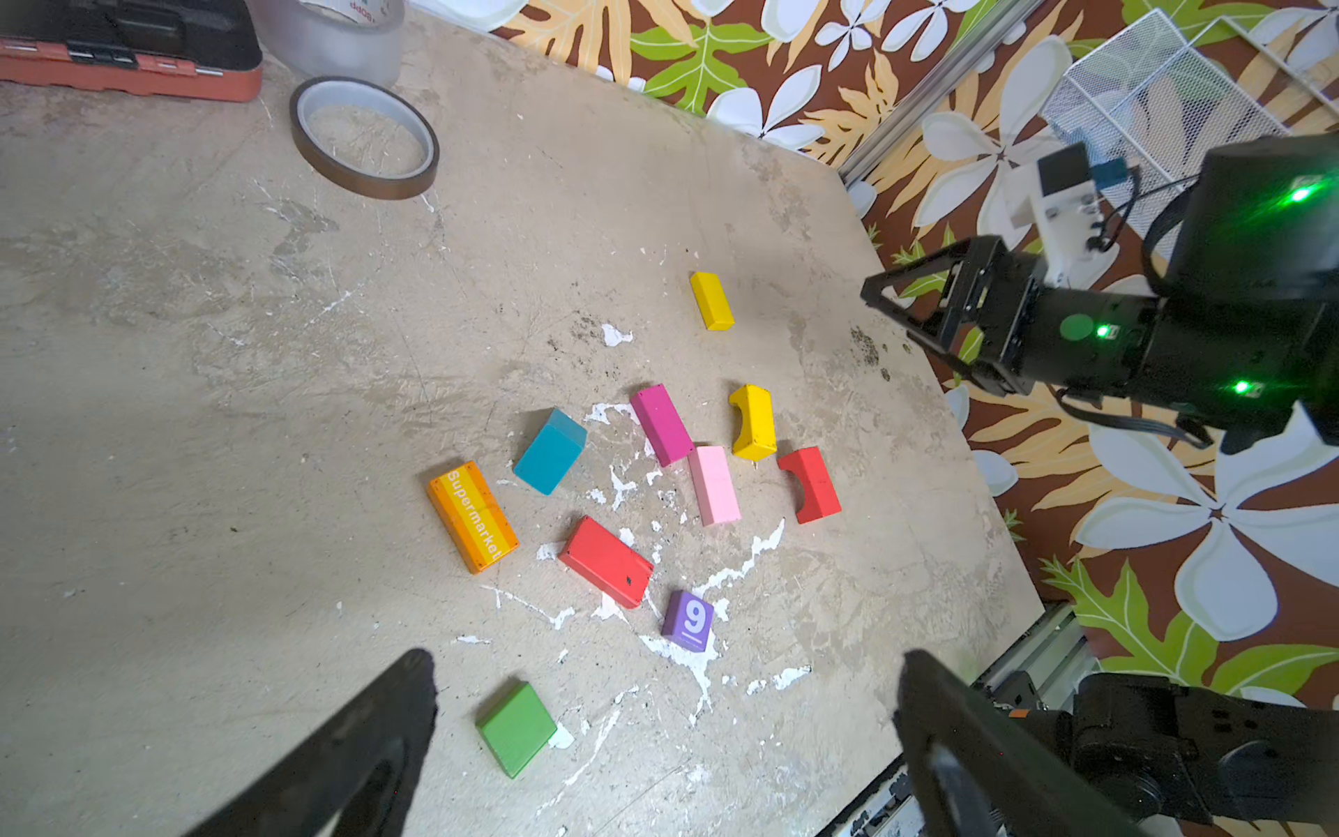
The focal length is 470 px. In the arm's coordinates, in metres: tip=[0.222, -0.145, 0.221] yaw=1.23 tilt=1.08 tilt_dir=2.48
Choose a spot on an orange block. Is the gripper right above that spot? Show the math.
Orange block: at (462, 498)
Going straight down, the gripper lands at: (458, 697)
Error right in the image ≈ -0.020 m
Error up in the image ≈ 0.096 m
Image right, in the arm's axes = (cos(yaw), sin(yaw)) = (cos(1.23), sin(1.23)) = (0.334, 0.942)
Image up, in the arm's axes = (-sin(yaw), cos(yaw)) = (-0.942, 0.334)
Move = error right * image right + error up * image up = -0.020 * (0.334, 0.942) + 0.096 * (-0.942, 0.334) = (-0.097, 0.013) m
Goal = tip + move = (0.222, -0.145) + (-0.097, 0.013) = (0.125, -0.132) m
Length of the move = sqrt((-0.097)^2 + 0.013^2) = 0.098 m
Lined up (within 0.02 m)? 0.098 >= 0.02, so no
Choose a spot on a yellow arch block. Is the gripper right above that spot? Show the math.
Yellow arch block: at (755, 446)
Going straight down, the gripper lands at: (458, 697)
Error right in the image ≈ 0.205 m
Error up in the image ≈ 0.179 m
Image right, in the arm's axes = (cos(yaw), sin(yaw)) = (cos(1.23), sin(1.23)) = (0.334, 0.942)
Image up, in the arm's axes = (-sin(yaw), cos(yaw)) = (-0.942, 0.334)
Move = error right * image right + error up * image up = 0.205 * (0.334, 0.942) + 0.179 * (-0.942, 0.334) = (-0.100, 0.253) m
Goal = tip + move = (0.222, -0.145) + (-0.100, 0.253) = (0.122, 0.108) m
Length of the move = sqrt((-0.100)^2 + 0.253^2) = 0.272 m
Lined up (within 0.02 m)? 0.272 >= 0.02, so no
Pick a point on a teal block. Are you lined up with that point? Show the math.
Teal block: at (555, 448)
Going straight down, the gripper lands at: (458, 697)
Error right in the image ≈ 0.029 m
Error up in the image ≈ 0.136 m
Image right, in the arm's axes = (cos(yaw), sin(yaw)) = (cos(1.23), sin(1.23)) = (0.334, 0.942)
Image up, in the arm's axes = (-sin(yaw), cos(yaw)) = (-0.942, 0.334)
Move = error right * image right + error up * image up = 0.029 * (0.334, 0.942) + 0.136 * (-0.942, 0.334) = (-0.118, 0.073) m
Goal = tip + move = (0.222, -0.145) + (-0.118, 0.073) = (0.104, -0.072) m
Length of the move = sqrt((-0.118)^2 + 0.073^2) = 0.139 m
Lined up (within 0.02 m)? 0.139 >= 0.02, so no
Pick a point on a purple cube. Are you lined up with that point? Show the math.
Purple cube: at (690, 614)
Going straight down, the gripper lands at: (458, 697)
Error right in the image ≈ 0.141 m
Error up in the image ≈ 0.047 m
Image right, in the arm's axes = (cos(yaw), sin(yaw)) = (cos(1.23), sin(1.23)) = (0.334, 0.942)
Image up, in the arm's axes = (-sin(yaw), cos(yaw)) = (-0.942, 0.334)
Move = error right * image right + error up * image up = 0.141 * (0.334, 0.942) + 0.047 * (-0.942, 0.334) = (0.003, 0.149) m
Goal = tip + move = (0.222, -0.145) + (0.003, 0.149) = (0.225, 0.004) m
Length of the move = sqrt(0.003^2 + 0.149^2) = 0.149 m
Lined up (within 0.02 m)? 0.149 >= 0.02, so no
